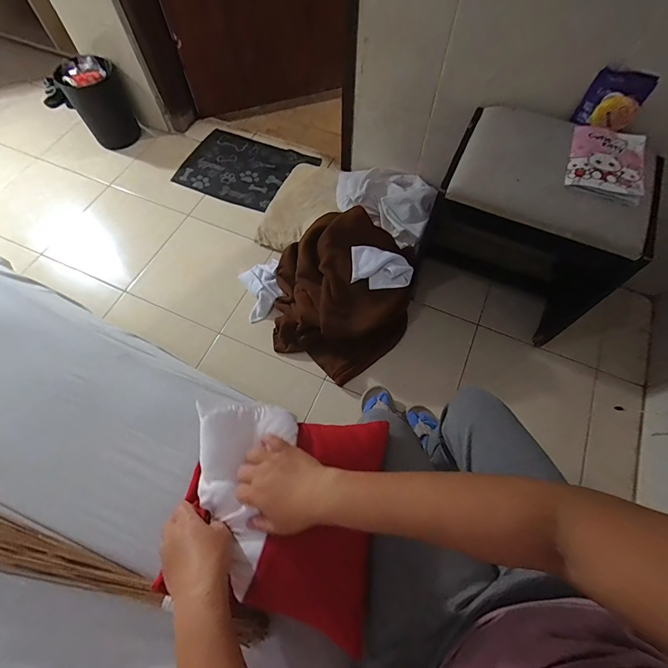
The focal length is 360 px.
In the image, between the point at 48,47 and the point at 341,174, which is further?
the point at 48,47

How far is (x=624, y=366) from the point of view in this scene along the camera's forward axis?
1159 millimetres

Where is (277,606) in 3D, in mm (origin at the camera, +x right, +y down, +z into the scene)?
(-63, 302, 399)

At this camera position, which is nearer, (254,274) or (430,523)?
(430,523)

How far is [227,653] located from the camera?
31.6 cm

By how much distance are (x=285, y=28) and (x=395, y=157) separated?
2.840ft

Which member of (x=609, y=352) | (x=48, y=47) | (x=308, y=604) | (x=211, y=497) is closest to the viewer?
(x=308, y=604)

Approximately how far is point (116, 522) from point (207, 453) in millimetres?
172

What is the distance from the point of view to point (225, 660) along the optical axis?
310 mm

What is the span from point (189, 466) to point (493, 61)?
1305mm

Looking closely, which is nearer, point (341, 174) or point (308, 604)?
point (308, 604)

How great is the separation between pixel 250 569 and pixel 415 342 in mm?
972

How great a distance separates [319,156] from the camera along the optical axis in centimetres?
156.3

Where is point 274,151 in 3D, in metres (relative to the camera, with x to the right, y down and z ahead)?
(-0.252, -0.778, 1.534)

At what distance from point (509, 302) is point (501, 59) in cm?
71.9

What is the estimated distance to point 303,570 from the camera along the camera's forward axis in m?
0.40

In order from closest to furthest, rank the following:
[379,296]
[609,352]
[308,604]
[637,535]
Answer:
1. [637,535]
2. [308,604]
3. [379,296]
4. [609,352]

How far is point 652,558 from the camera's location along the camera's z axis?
0.812 feet

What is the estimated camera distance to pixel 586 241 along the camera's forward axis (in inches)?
30.77

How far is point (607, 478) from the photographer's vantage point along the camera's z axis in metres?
1.11

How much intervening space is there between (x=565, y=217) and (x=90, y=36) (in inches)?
69.56

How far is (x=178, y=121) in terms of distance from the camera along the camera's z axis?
1.59 meters

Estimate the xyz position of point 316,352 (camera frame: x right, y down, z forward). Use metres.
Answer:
(-0.056, 0.060, 1.161)
